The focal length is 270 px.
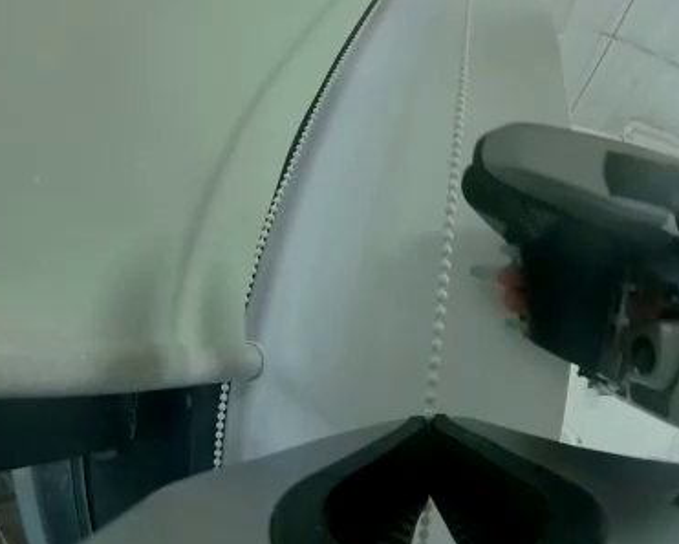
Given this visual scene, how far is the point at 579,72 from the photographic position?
41.21 inches

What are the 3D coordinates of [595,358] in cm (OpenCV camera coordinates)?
(11.6, 4.0, 8.8)

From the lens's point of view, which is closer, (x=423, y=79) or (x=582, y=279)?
(x=582, y=279)

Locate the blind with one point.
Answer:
(72,96)

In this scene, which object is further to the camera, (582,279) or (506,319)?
(506,319)

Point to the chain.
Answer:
(447, 250)

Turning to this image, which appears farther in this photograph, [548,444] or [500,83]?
[500,83]

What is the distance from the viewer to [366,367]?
17.0 centimetres

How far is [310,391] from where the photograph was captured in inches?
7.03

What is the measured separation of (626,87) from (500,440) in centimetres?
221.1

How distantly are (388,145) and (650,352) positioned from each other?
0.705ft

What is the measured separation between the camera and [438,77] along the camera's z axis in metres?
0.216

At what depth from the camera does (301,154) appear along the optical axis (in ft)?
0.765

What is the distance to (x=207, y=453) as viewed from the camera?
0.548ft

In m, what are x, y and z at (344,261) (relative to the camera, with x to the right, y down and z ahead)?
(0.004, -0.008, 0.193)

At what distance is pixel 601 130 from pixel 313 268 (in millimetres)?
2375

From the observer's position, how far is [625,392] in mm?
75

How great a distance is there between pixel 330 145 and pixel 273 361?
0.174 metres

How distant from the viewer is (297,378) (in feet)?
0.602
